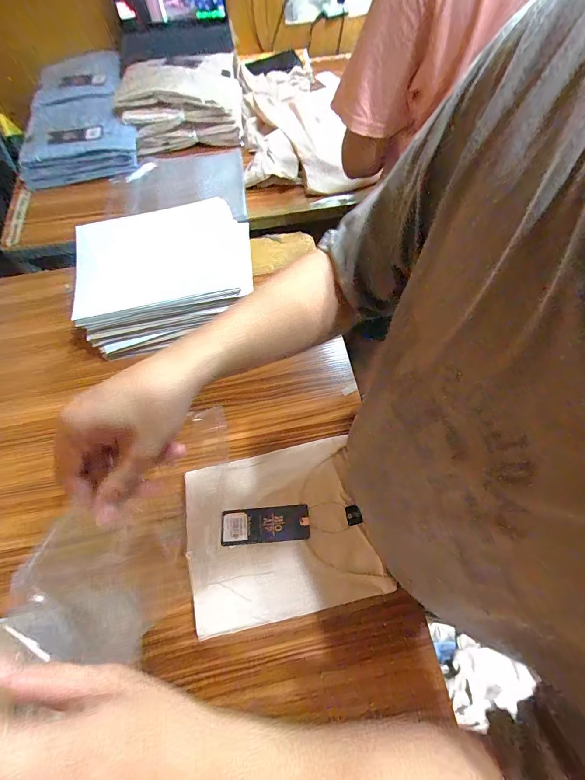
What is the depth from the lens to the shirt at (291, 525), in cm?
47.9
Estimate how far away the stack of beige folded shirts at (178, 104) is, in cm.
84.1
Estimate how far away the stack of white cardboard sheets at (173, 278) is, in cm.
61.4
